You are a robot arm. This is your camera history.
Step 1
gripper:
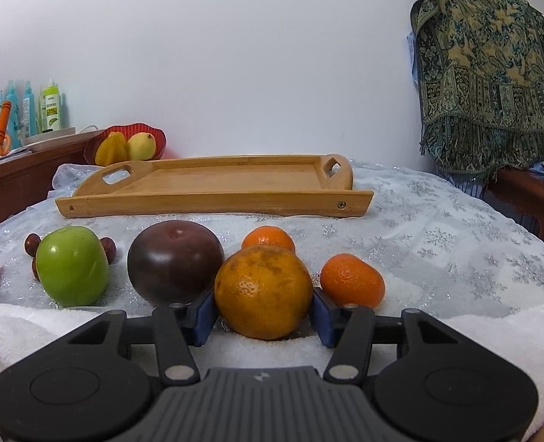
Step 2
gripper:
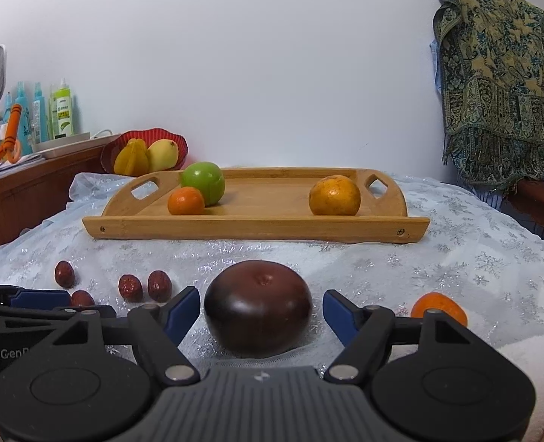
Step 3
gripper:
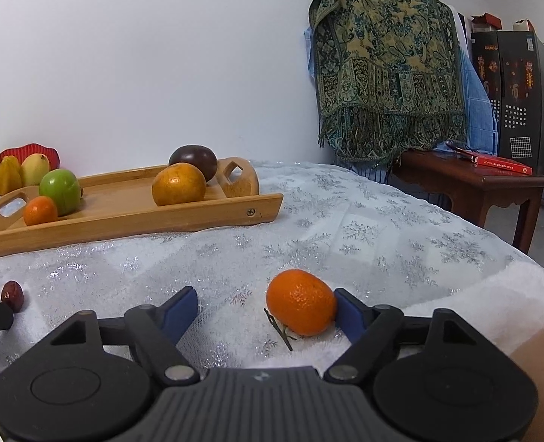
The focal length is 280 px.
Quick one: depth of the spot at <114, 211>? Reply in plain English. The spot at <114, 211> lies at roughly 285 millimetres from the camera.
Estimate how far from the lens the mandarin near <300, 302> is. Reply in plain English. The mandarin near <300, 302> is at a depth of 118 millimetres.
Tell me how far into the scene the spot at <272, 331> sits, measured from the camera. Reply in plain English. The depth of the spot at <272, 331> is 144 millimetres.
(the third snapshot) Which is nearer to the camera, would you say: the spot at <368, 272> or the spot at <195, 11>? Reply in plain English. In the depth comparison of the spot at <368, 272> and the spot at <195, 11>, the closer one is the spot at <368, 272>.
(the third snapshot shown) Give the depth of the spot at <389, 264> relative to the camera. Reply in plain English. Along the camera's viewing axis, the spot at <389, 264> is 208 millimetres out.
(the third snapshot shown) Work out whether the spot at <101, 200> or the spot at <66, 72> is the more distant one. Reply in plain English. Out of the spot at <101, 200> and the spot at <66, 72>, the one further from the camera is the spot at <66, 72>.
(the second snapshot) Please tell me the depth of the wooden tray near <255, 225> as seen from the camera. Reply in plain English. The distance from the camera to the wooden tray near <255, 225> is 262 millimetres.
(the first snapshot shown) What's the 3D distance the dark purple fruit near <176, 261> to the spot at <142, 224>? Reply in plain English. The segment joining the dark purple fruit near <176, 261> and the spot at <142, 224> has a length of 141 millimetres.
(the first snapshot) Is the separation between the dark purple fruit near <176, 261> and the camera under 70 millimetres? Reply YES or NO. NO.
